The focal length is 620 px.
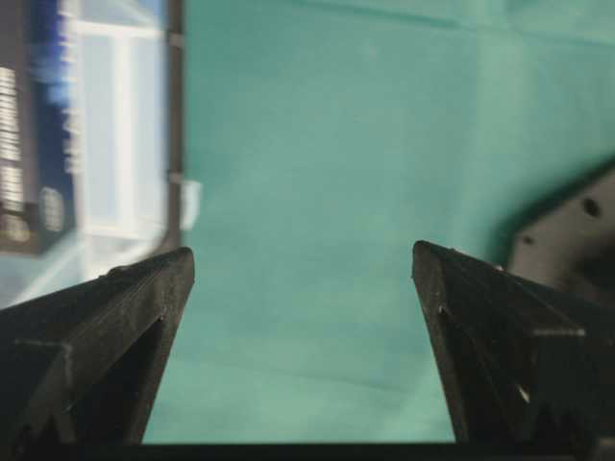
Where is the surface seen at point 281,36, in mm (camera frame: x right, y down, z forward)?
(-4, -116, 363)

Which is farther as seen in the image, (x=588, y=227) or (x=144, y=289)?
(x=588, y=227)

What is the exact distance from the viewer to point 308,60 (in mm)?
367

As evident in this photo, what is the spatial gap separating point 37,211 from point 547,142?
28.7cm

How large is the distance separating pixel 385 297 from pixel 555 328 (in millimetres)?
324

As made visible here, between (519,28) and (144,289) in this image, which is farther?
(519,28)

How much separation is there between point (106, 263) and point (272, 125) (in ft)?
0.578

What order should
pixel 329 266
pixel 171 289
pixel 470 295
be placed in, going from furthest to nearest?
1. pixel 329 266
2. pixel 171 289
3. pixel 470 295

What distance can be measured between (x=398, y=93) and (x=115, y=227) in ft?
0.678

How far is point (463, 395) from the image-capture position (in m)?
0.125

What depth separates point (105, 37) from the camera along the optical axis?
0.207 meters

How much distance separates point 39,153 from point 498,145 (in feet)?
0.844

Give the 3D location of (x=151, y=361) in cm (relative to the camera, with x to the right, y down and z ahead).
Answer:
(-3.0, 2.7, 13.5)

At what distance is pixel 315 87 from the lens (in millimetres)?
372

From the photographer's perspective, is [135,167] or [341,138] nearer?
[135,167]

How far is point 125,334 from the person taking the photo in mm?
123

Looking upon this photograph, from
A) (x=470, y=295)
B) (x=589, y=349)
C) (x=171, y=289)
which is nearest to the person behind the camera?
(x=589, y=349)

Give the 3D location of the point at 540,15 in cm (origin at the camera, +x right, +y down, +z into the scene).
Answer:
(14.3, -12.4, 34.9)

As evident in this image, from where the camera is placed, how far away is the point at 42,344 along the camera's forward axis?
3.63 inches

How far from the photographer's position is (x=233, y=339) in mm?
432

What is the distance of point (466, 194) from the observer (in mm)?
387

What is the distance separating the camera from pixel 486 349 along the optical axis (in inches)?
4.45
